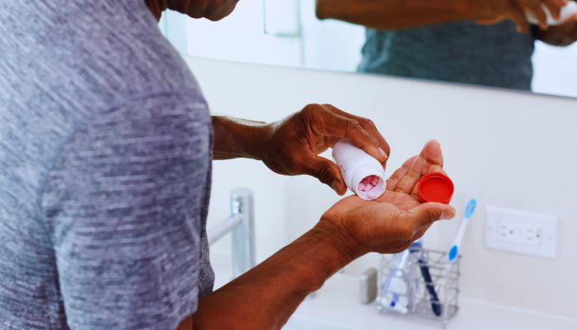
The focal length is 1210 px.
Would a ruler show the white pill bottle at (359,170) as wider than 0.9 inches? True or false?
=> true
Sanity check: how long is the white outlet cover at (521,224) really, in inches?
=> 4.1 inches
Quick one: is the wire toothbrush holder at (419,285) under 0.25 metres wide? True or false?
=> true
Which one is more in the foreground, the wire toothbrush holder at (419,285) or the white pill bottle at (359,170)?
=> the white pill bottle
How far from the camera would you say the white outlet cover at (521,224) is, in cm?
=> 173.3 centimetres
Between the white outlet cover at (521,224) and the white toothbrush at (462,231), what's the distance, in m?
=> 0.085 metres
